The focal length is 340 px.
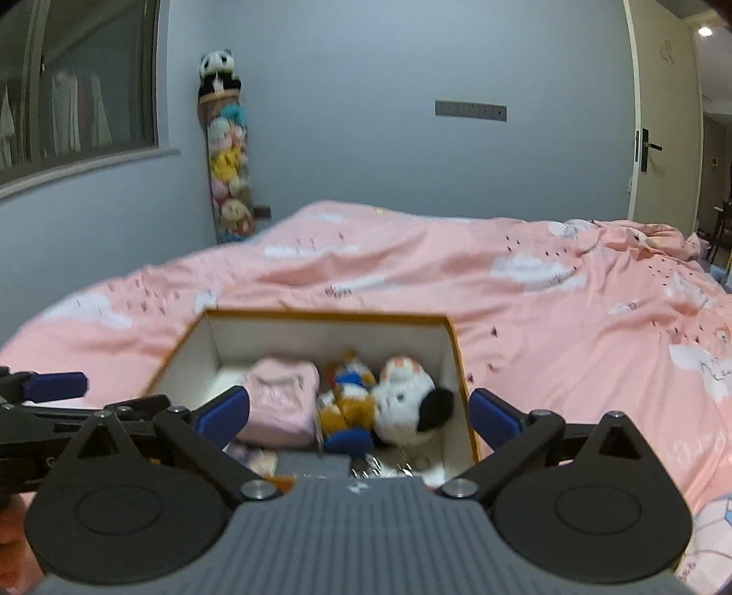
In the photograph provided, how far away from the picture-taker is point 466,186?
184.9 cm

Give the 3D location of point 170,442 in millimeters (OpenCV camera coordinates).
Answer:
(-46, 33, 69)

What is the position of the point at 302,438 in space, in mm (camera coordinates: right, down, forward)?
(-59, 131, 324)

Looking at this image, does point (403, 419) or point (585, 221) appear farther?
point (585, 221)

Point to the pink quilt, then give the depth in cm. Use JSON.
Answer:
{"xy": [526, 293], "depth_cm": 61.8}

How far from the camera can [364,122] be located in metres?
1.807

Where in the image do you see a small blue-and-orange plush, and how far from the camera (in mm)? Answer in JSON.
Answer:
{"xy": [347, 407], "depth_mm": 330}

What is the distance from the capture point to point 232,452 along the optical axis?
12.63 inches

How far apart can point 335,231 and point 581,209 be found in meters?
1.584

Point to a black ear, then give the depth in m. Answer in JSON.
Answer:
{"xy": [436, 408], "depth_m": 0.319}

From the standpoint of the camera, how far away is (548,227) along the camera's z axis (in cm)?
104.2

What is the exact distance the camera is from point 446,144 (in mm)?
1777

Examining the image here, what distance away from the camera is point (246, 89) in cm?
177.9

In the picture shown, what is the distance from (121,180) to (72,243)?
1.365 feet

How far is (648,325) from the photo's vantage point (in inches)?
15.69

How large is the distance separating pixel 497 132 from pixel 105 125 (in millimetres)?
2155

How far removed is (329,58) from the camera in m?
1.649

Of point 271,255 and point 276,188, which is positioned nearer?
point 271,255

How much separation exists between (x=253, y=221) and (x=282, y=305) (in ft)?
6.188

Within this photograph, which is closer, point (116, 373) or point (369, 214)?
point (116, 373)
